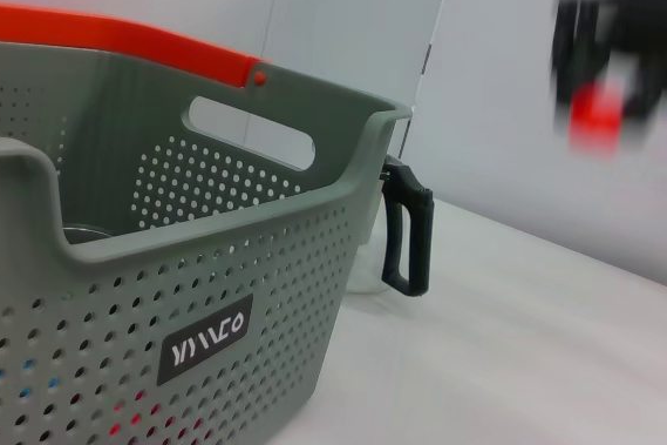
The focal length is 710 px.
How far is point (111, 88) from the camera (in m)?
0.53
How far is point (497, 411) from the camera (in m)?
0.50
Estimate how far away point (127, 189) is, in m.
0.54
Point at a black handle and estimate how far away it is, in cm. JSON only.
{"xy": [402, 189], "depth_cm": 59.4}
